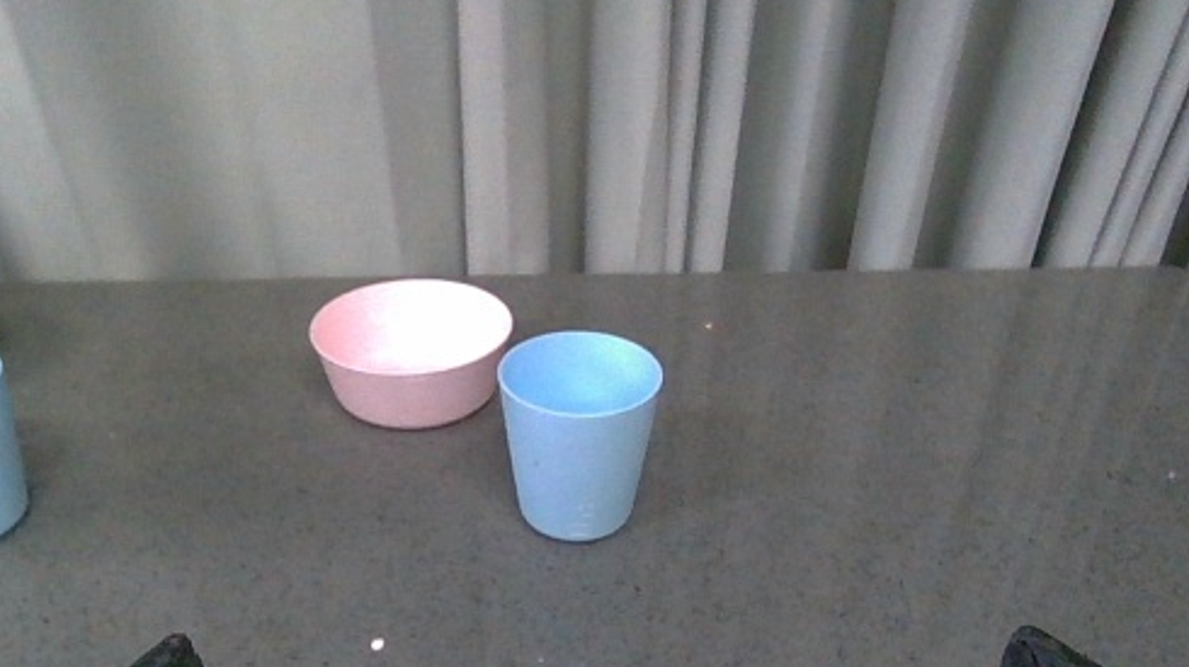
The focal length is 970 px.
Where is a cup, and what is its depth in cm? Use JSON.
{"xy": [578, 391], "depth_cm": 49.7}
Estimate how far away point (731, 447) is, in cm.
54.9
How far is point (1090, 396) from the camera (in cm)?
59.2
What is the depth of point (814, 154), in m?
0.716
